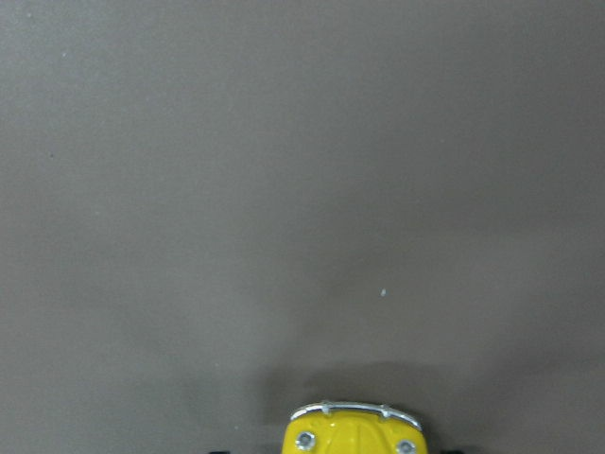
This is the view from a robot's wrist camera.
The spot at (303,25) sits 0.140 metres from the camera.
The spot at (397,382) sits 0.154 metres from the camera.
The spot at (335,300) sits 0.152 metres from the camera.
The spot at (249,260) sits 0.152 metres from the camera.
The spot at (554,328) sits 0.147 metres from the camera.
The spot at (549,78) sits 0.136 metres from the camera.
